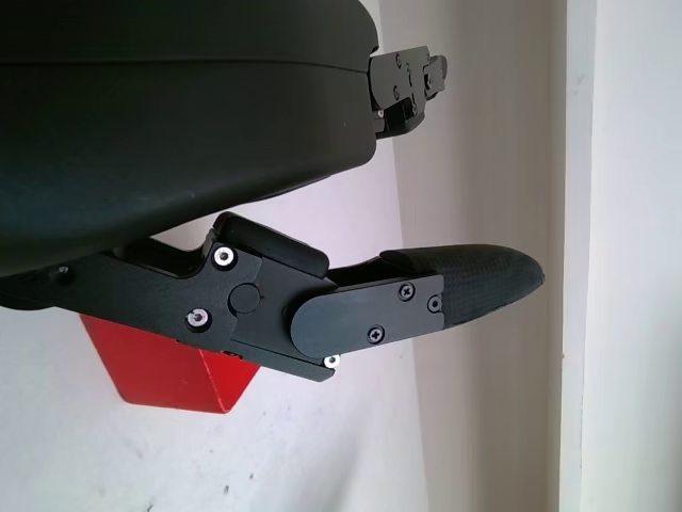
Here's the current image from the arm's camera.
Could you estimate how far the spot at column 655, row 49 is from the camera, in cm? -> 39.9 cm
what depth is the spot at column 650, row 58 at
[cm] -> 40.2 cm
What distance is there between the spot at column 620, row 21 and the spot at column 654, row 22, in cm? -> 2.9 cm
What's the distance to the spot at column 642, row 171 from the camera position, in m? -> 0.438 m
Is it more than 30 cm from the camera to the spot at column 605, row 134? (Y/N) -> Y
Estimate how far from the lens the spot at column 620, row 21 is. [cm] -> 39.9 cm
